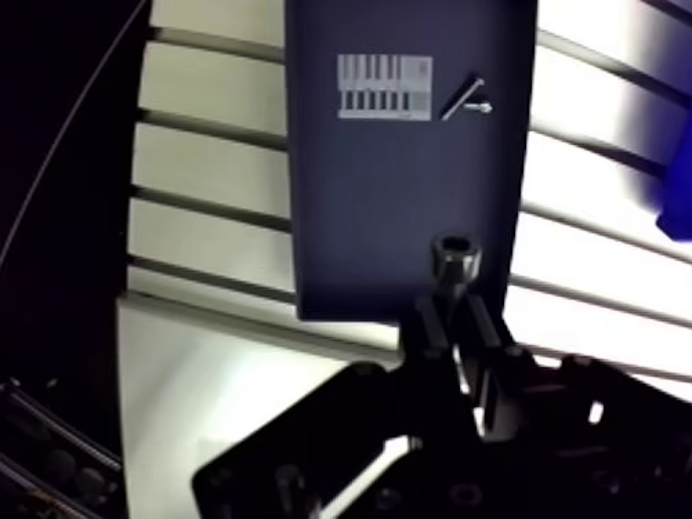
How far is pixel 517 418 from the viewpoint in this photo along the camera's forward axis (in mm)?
113

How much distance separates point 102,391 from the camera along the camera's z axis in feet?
4.937

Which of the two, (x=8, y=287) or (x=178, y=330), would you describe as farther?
(x=8, y=287)

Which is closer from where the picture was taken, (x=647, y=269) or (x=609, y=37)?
(x=609, y=37)

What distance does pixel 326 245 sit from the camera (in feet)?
1.049

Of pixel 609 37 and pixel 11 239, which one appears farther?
pixel 11 239

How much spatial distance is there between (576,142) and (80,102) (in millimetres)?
1131

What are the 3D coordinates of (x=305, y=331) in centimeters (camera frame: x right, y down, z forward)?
(-2.7, 4.9, 35.9)

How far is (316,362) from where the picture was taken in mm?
355

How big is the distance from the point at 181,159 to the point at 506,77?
19.3 centimetres

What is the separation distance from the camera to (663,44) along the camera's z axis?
10.19 inches

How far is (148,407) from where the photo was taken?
0.381 metres

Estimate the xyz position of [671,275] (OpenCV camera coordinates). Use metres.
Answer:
(0.234, 0.011, 0.329)

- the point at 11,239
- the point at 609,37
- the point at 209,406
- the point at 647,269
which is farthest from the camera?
the point at 11,239

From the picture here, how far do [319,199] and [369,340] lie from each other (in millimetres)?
109

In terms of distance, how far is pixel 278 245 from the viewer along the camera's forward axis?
1.081 feet

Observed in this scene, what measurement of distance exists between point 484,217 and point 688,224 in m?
0.126

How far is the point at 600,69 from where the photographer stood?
271 millimetres

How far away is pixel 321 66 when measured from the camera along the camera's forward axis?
0.890 feet

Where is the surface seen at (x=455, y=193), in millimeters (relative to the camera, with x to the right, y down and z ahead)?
(63, -38, 302)

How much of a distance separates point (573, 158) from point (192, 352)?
28.2 cm

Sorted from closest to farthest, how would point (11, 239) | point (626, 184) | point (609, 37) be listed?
point (609, 37) < point (626, 184) < point (11, 239)

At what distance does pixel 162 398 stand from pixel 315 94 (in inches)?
9.84
